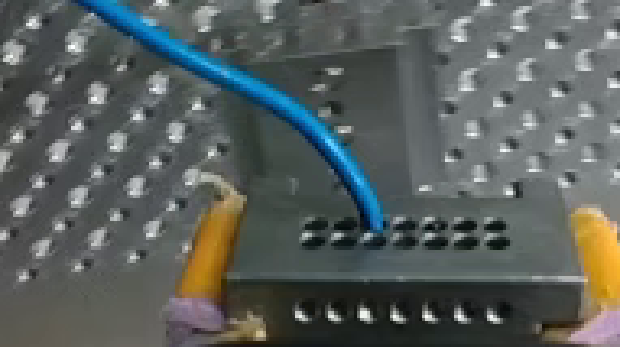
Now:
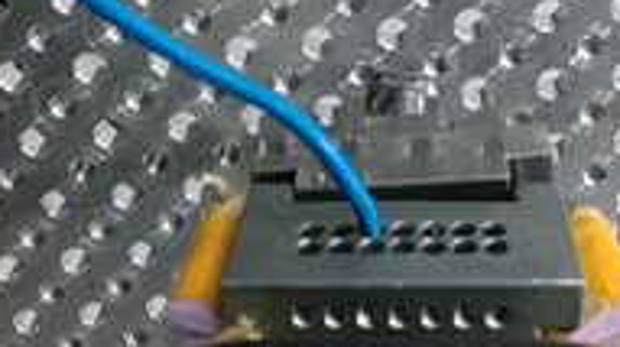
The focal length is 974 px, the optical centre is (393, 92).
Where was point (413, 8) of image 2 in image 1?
out of view
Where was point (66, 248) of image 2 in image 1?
[50, 142]
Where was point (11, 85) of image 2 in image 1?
out of view
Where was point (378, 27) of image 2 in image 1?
out of view
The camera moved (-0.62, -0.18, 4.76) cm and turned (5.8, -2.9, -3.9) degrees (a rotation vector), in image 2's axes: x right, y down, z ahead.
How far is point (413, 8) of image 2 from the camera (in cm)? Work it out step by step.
In image 1: out of view, so can't triangulate
Depth by eye ≈ 25.1 cm
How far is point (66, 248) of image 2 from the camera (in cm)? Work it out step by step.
In image 1: (50, 142)
Lens distortion: small
With the camera's turn undone = (50, 142) rotated by (-5.8, 2.9, 3.9) degrees = (96, 218)
Parallax in x = 96 - 66 = 30 px
Pixels from centre = 96 - 393 = -297 px
Depth = (focal length * move right - pixels from centre * move ahead) / parallax = (974 * (-0.62) - (-297) * 4.76) / 30 = (-603.88 - (-1413.72)) / 30 = 809.84 / 30 = 27.0 cm
